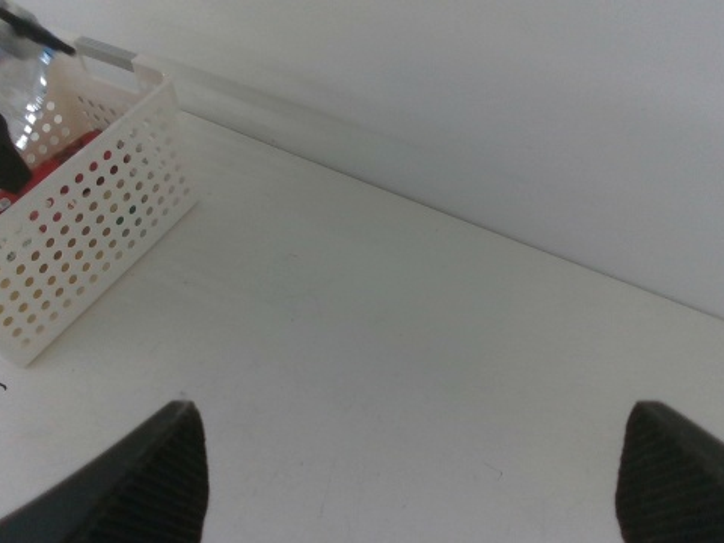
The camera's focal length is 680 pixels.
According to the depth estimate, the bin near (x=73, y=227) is 54.8 centimeters from the camera.
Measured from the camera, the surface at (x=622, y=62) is 46.8 centimeters away.
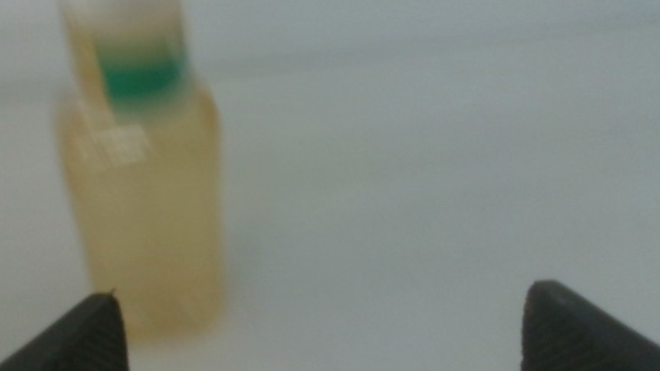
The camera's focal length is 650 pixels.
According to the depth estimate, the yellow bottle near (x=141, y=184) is 24.2 centimeters from the camera.
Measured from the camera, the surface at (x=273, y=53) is 51.3 centimeters away.
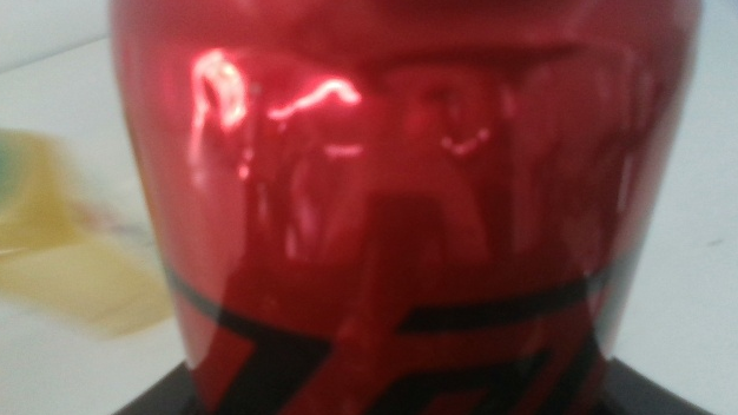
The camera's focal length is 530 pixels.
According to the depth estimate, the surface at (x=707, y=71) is 39.8 centimeters from the camera.
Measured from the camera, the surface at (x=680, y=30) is 41.6 centimeters away.
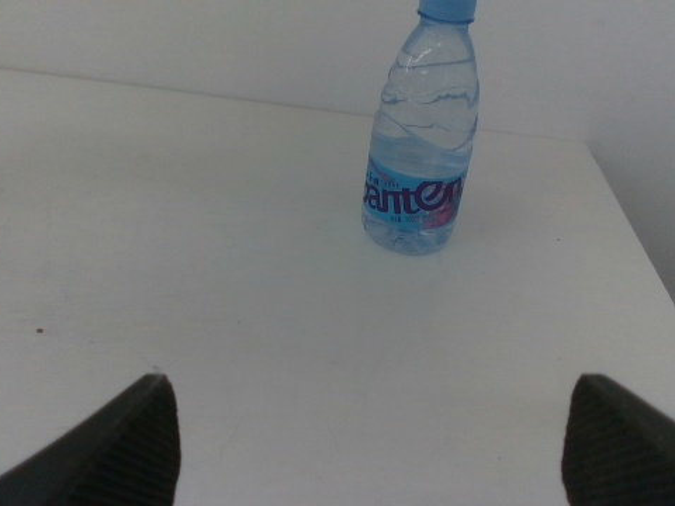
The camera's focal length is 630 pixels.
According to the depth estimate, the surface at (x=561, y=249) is 46.2 centimeters from the camera.
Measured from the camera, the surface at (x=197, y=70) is 61.5 centimeters away.
